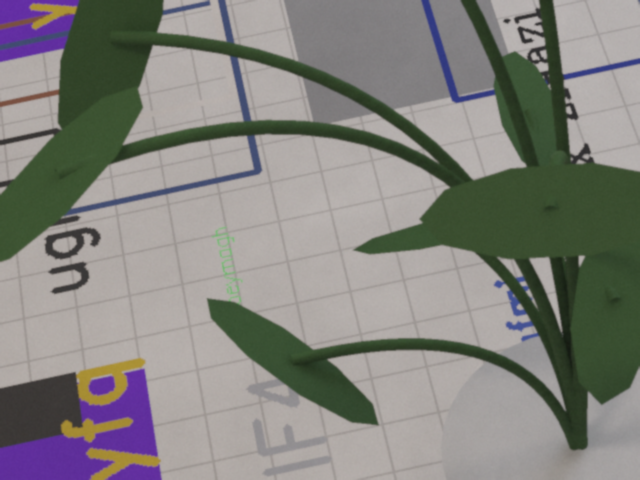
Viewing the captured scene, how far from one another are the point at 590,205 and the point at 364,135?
0.251 feet

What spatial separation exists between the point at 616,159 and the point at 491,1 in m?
0.118

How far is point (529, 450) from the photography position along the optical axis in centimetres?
72.8

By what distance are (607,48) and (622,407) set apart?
0.278 metres

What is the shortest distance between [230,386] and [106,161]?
35.9 centimetres

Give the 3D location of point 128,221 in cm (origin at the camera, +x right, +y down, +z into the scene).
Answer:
(-8.7, -0.8, 93.5)

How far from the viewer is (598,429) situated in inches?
28.74

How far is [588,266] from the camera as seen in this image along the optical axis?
61.7cm

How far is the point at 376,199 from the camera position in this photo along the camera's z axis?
926mm

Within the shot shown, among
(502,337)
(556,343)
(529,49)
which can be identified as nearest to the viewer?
(556,343)

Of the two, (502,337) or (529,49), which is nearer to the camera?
(502,337)

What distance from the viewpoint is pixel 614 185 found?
20.10 inches

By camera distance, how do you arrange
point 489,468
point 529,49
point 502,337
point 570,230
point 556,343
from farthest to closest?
point 529,49 → point 502,337 → point 489,468 → point 556,343 → point 570,230

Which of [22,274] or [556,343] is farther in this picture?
[22,274]

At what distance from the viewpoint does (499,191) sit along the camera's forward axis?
52.1cm

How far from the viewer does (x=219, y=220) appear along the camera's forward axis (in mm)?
929

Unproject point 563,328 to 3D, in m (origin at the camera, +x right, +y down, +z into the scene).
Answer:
(0.080, 0.029, 0.673)

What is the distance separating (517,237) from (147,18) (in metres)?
0.138

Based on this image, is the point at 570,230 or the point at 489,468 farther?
the point at 489,468

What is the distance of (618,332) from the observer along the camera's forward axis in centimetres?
60.4

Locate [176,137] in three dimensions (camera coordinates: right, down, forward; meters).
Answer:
(-0.037, -0.026, 0.531)

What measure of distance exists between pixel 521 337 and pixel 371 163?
12.1cm

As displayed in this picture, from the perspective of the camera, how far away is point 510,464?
725 millimetres
